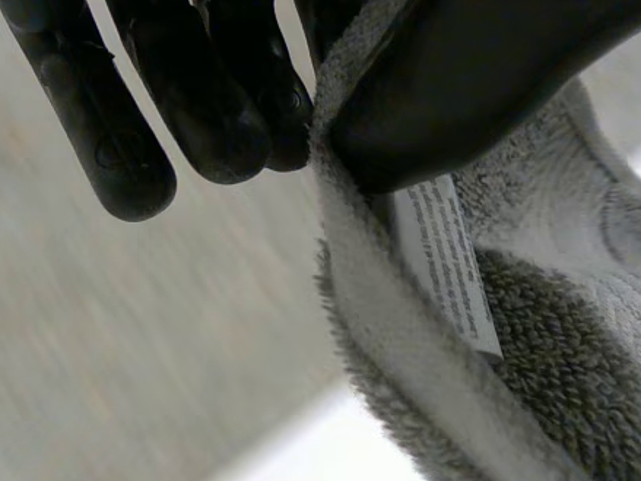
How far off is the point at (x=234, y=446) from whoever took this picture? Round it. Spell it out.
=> sixty-two centimetres
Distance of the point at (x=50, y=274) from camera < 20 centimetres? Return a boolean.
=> false
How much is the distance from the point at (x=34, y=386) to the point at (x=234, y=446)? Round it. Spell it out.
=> twenty-one centimetres
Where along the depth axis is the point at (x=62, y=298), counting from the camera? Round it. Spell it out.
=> fifty-five centimetres
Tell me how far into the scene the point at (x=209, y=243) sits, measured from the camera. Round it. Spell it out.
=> sixty centimetres
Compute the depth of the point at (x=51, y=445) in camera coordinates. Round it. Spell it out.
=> fifty-five centimetres
